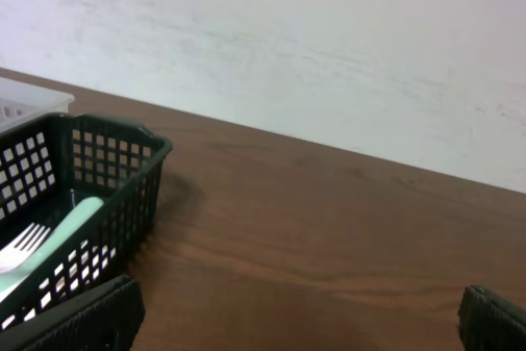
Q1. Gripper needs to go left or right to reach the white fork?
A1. Relative to my fingers, the white fork is on my left.

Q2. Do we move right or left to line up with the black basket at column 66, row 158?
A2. To bring the tool in line with the black basket, nudge it left.

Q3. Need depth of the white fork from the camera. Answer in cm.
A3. The estimated depth of the white fork from the camera is 26.9 centimetres.

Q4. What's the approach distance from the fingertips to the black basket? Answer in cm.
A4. The axial distance from the jaws to the black basket is 24.4 centimetres.

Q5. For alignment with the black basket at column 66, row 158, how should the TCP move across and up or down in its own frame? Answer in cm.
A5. To line the gripper up with the black basket at column 66, row 158 in its own frame, it should move 23.5 centimetres left and 4.6 centimetres down.

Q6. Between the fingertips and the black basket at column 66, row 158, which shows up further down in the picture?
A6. In the picture, the fingertips appear further down.

